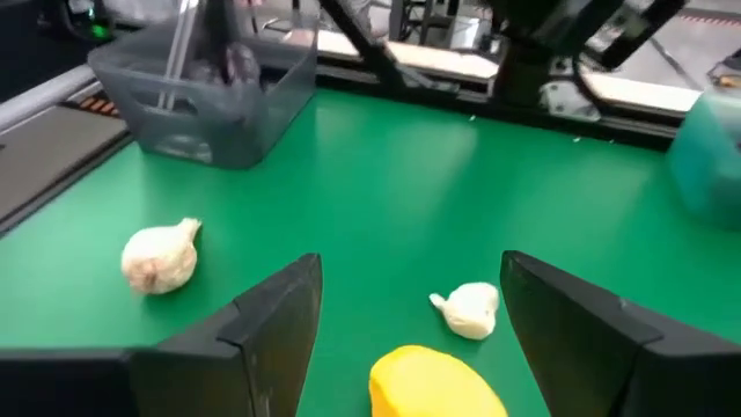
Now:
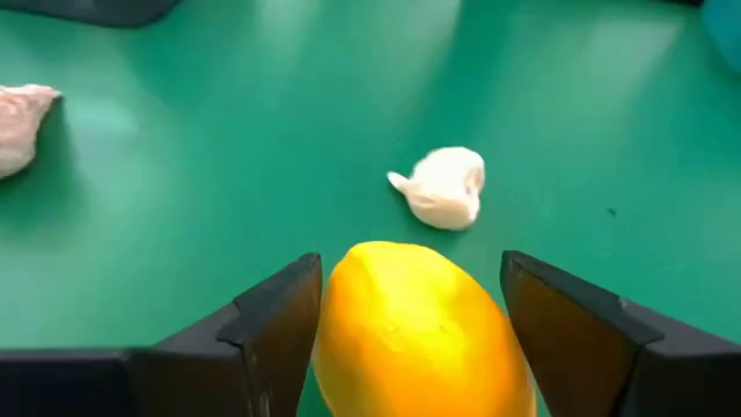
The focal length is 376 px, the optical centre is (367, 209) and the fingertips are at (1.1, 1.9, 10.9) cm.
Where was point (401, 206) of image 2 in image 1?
[438, 319]
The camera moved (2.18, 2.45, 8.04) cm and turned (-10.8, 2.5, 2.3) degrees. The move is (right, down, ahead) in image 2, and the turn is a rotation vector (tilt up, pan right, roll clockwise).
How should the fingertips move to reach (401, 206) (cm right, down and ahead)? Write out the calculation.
In image 1: (438, 319)
Lens distortion: small
With the camera's turn undone = (438, 319) rotated by (10.8, -2.5, -2.3) degrees = (422, 242)
Shift in y = 242 − 206 = 36 px
Pixels from centre = 242 − 209 = 33 px
Depth = (focal length × move down − pixels from centre × move ahead) ÷ shift = (376 × 2.45 − 33 × 8.04) ÷ 36 = (921.2 − 265.32) ÷ 36 = 655.88 ÷ 36 = 18.2 cm
Right of the camera = (x − centre x) × depth ÷ focal length = (401 − 367) × 18.2 ÷ 376 = 1.6 cm
Down from the camera = (y − centre y) × depth ÷ focal length = (206 − 209) × 18.2 ÷ 376 = -0.1 cm
From the fingertips = (right, down, depth) − fingertips = (1.6, -0.1, 18.2) − (1.1, 1.9, 10.9) = (0.5, -2.0, 7.3) cm
Is that point where the fingertips would close? no
